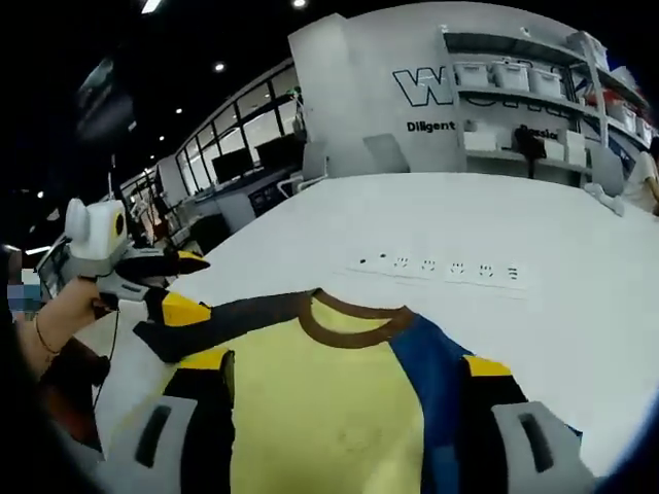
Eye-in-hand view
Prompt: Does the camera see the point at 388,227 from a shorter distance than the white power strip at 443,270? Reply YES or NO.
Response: NO

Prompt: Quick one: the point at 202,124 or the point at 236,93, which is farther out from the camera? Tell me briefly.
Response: The point at 202,124, it's more distant.

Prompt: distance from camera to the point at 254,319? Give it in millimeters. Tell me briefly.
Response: Somewhere near 273 mm.

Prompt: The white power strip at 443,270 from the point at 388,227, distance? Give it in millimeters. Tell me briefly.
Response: approx 168 mm

